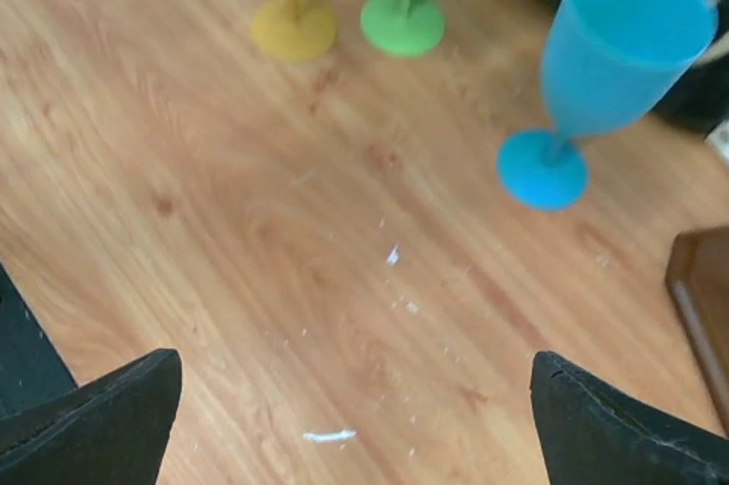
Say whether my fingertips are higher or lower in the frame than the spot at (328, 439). higher
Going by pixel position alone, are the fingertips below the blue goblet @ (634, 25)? yes
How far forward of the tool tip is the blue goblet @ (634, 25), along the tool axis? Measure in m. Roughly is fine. 0.28 meters
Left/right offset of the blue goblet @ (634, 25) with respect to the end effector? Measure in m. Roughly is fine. right: 0.16 meters
